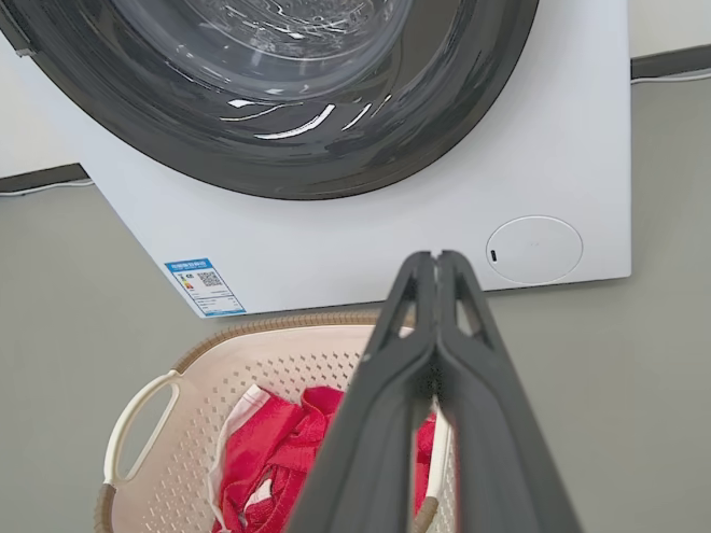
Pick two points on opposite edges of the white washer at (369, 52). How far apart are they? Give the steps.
Real span ≈ 57.8 cm
Edges: (21, 52), (627, 52)
Span in pixels = 627 − 21 = 606 px
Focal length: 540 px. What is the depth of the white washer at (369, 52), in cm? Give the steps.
Distance from the camera = focal length × real span / span in pixels = 540 × 57.8 / 606 = 51.5 cm
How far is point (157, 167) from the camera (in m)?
0.62
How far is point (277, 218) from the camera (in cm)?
64.8
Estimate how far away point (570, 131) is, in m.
0.53
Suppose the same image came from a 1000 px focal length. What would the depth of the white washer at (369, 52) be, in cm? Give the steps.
Distance from the camera = focal length × real span / span in pixels = 1000 × 57.8 / 606 = 95.4 cm
